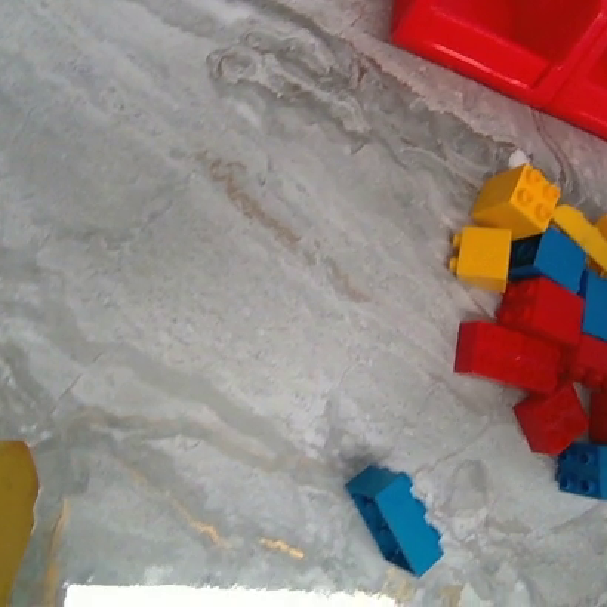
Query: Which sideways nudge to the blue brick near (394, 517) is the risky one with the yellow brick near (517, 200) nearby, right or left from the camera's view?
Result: right
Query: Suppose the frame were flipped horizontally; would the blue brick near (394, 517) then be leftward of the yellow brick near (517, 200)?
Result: no
